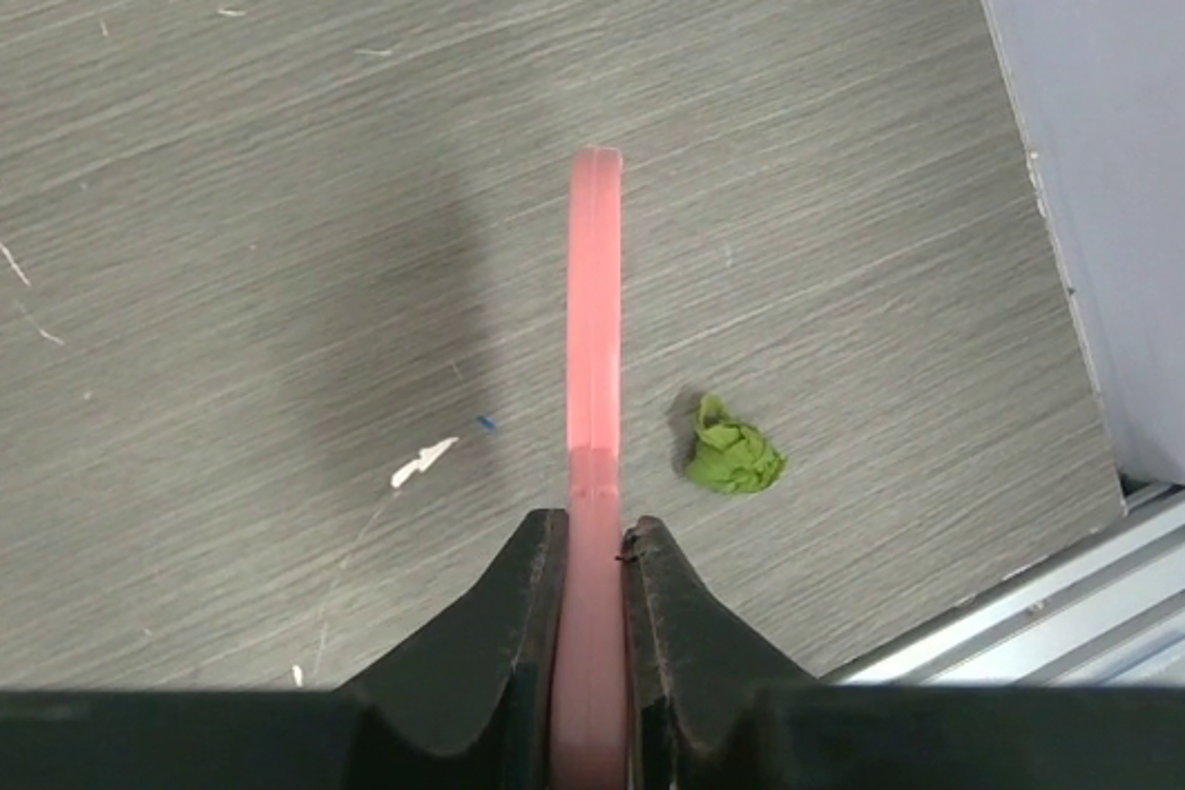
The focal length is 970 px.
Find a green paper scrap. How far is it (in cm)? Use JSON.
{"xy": [735, 465], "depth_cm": 36.0}
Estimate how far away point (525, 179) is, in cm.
35.4
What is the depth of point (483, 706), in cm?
7.7
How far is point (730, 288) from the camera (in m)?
0.379
